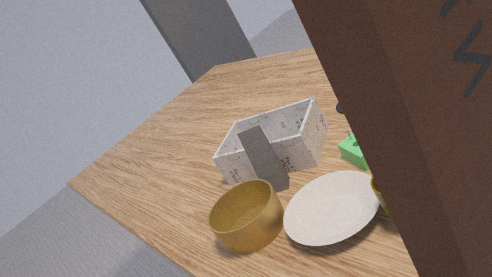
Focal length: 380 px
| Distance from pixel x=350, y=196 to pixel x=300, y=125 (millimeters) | 292 |
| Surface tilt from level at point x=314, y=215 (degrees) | 1 |
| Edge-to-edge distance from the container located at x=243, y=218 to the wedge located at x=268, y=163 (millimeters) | 24 |
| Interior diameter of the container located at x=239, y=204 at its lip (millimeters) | 127 |
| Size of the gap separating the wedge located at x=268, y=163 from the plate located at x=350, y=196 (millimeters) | 64 |
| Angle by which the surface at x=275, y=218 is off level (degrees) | 85 |
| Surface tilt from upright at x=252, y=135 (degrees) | 16 |
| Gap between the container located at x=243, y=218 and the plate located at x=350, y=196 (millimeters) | 8 |
